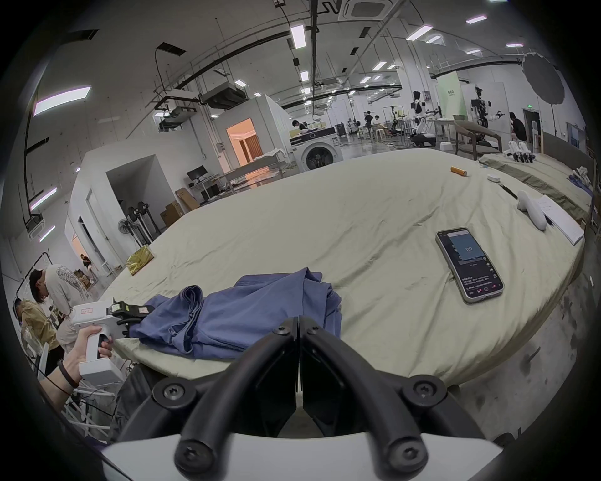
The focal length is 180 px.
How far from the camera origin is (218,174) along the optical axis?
6009 millimetres

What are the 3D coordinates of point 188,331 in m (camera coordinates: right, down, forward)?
(-0.185, 0.150, 0.231)

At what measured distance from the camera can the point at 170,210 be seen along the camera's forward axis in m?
4.691

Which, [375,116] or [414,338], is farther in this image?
[375,116]

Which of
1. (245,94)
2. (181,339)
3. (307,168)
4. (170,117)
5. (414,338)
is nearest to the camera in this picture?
(414,338)

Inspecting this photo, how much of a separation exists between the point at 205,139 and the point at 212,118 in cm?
108.3

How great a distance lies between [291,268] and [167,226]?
6.562 metres

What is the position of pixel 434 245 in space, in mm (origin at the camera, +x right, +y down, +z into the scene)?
(235, 8, 257)

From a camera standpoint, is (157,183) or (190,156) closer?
(157,183)

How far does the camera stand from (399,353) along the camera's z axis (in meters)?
0.152

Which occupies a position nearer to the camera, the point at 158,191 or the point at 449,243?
the point at 449,243

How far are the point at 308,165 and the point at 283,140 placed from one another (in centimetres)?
529.7

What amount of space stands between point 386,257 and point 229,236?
484 millimetres

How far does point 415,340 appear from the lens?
0.508ft

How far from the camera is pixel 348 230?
1.259ft

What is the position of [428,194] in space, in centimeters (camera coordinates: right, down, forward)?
(35.3, -12.8, 39.9)

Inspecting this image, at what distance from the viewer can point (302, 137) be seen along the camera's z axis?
1.952 meters

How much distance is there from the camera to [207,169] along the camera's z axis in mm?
6092

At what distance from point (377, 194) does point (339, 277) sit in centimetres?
33.2

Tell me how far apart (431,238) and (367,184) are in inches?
14.37

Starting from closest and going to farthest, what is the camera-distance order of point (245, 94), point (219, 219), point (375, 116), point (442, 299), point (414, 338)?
point (414, 338), point (442, 299), point (219, 219), point (245, 94), point (375, 116)

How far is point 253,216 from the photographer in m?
0.667

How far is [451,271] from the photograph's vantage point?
202mm
